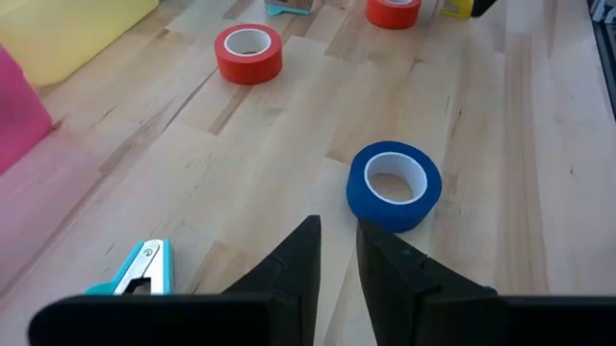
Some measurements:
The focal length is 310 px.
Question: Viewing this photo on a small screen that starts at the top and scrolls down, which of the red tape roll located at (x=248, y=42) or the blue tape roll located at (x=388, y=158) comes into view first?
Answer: the red tape roll

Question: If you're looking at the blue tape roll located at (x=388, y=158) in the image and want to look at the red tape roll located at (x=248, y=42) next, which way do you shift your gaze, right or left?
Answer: left

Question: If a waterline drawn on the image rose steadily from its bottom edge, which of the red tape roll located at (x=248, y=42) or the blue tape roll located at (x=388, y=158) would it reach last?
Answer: the red tape roll

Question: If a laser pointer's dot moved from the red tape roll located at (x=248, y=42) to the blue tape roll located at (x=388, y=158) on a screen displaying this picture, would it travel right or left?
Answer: right

